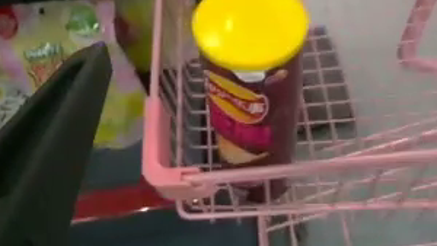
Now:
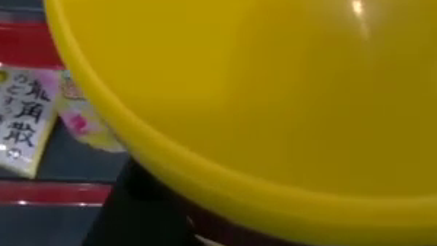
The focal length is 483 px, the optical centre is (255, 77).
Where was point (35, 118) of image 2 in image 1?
hidden
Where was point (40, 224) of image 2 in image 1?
out of view
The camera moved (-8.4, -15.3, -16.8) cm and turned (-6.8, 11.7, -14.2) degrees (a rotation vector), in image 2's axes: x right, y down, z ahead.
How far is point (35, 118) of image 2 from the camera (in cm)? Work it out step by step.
Match in image 1: hidden, so can't triangulate
Depth by eye ≈ 72.3 cm
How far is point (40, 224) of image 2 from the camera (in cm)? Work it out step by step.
Match in image 1: out of view, so can't triangulate
Depth by eye ≈ 105.9 cm
